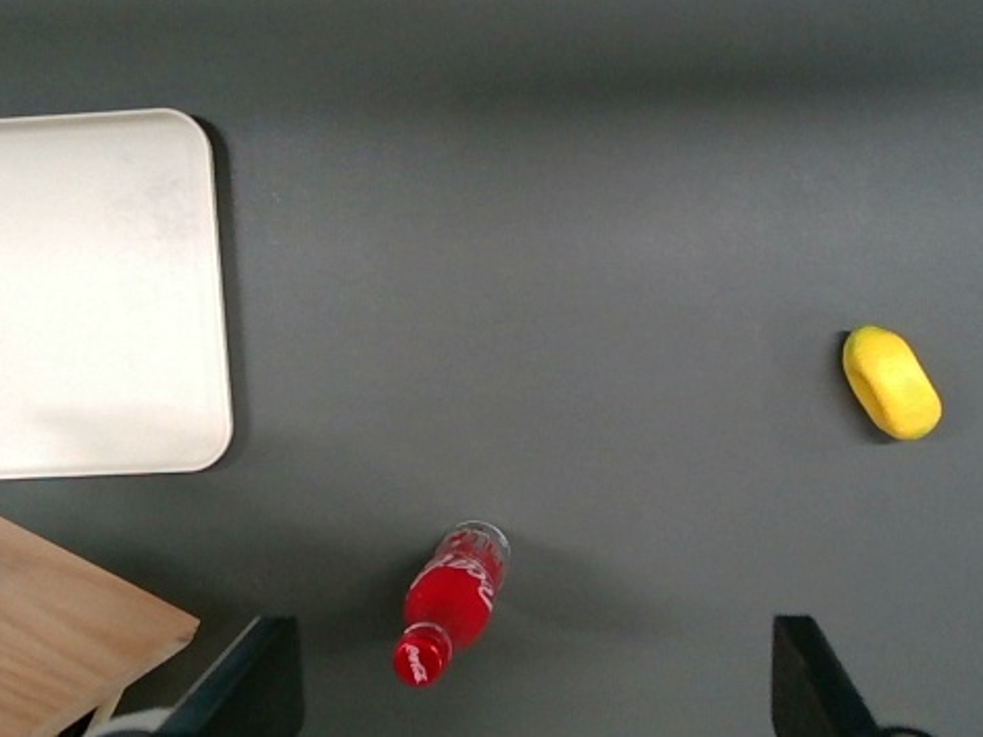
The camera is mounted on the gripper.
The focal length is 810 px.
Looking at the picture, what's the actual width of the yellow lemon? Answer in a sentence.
The real-world width of the yellow lemon is close to 47 mm.
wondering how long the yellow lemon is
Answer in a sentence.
The actual length of the yellow lemon is close to 84 mm.
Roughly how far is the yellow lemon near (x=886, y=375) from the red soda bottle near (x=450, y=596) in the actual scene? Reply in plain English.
Straight-line distance, the yellow lemon near (x=886, y=375) to the red soda bottle near (x=450, y=596): 316 mm.
